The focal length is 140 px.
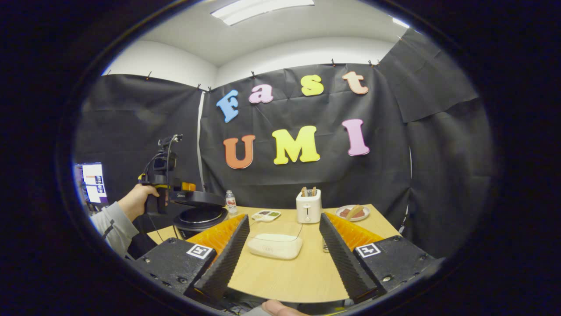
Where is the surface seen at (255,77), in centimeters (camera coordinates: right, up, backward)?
(-27.2, 99.6, -123.3)

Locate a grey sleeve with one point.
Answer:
(111,224)

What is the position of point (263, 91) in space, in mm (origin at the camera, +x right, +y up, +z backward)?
(-169, 741, -1181)

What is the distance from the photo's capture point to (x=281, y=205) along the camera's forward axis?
3.521 ft

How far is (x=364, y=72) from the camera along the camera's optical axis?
918 mm

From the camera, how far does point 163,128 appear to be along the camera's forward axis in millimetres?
1009

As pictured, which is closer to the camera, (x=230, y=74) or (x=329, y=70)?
(x=329, y=70)

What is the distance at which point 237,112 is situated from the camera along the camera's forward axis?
4.080ft

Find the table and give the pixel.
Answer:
(284, 276)

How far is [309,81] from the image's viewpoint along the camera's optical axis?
1081mm

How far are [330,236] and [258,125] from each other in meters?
1.17

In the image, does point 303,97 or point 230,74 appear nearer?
point 303,97

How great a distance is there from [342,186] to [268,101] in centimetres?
102.0

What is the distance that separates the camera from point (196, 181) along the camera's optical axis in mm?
1151

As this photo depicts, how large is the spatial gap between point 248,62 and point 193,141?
1495mm

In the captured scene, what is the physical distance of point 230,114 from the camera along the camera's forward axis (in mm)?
1263

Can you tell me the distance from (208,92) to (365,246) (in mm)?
1926

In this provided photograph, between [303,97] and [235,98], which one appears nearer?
[303,97]

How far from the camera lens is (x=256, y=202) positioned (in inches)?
44.23
